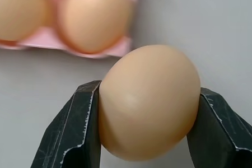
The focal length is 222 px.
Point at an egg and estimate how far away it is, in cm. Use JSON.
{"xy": [148, 101], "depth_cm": 7.2}
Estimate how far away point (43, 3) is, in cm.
12.4
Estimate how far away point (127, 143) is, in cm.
7.5
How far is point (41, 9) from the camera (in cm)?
12.4
